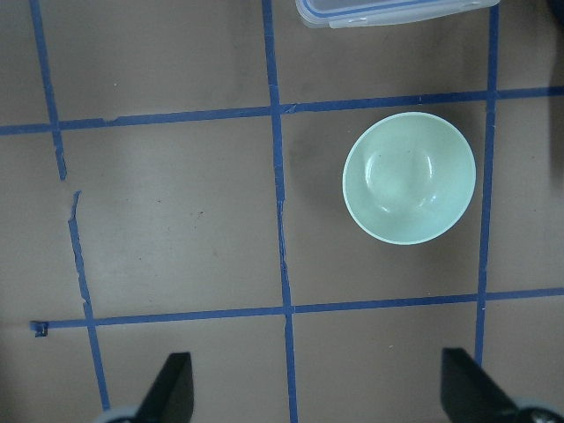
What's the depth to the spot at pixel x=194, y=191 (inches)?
Depth: 18.6 in.
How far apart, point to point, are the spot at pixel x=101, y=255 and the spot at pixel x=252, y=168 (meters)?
Straight line: 0.208 m.
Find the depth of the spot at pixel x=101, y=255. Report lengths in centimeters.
The spot at pixel x=101, y=255 sits about 48.8 cm away.
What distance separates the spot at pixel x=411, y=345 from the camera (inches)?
Around 20.4 in.
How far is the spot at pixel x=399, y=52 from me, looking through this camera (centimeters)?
Estimated at 43.8 cm.
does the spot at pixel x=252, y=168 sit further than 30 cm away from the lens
Yes
